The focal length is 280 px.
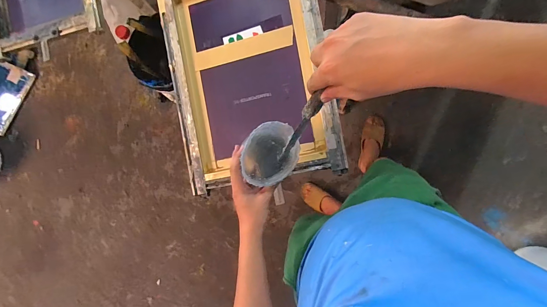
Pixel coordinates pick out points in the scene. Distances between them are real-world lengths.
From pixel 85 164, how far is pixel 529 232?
220.8 centimetres

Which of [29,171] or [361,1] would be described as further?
[29,171]

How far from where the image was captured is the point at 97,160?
1573 mm

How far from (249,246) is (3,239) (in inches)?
77.17

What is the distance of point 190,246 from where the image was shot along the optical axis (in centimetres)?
144.0

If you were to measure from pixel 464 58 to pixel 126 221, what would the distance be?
5.317 ft

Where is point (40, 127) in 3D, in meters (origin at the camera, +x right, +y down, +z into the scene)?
(-1.332, -0.149, 1.589)

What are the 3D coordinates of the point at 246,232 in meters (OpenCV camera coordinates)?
(-0.048, 0.139, 0.485)

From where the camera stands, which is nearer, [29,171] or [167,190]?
[167,190]

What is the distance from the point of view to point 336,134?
0.637 metres

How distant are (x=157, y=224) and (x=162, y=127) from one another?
1.662 feet

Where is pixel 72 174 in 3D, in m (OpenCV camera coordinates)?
(-1.145, 0.117, 1.577)

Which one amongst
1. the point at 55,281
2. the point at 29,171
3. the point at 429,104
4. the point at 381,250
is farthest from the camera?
the point at 55,281

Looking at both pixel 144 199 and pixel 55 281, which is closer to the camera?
pixel 144 199

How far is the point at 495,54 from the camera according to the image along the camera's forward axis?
0.683 feet

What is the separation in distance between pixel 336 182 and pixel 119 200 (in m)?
1.135

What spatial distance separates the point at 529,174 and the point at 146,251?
1812 millimetres

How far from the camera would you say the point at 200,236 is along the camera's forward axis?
144.6 centimetres

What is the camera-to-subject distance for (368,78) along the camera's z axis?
263 mm

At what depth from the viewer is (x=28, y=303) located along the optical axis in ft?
5.724

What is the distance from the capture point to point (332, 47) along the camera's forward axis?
267mm

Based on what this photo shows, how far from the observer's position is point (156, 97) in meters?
1.466

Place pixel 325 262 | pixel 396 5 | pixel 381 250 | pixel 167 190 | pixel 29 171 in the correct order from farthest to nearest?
pixel 29 171 → pixel 167 190 → pixel 396 5 → pixel 325 262 → pixel 381 250
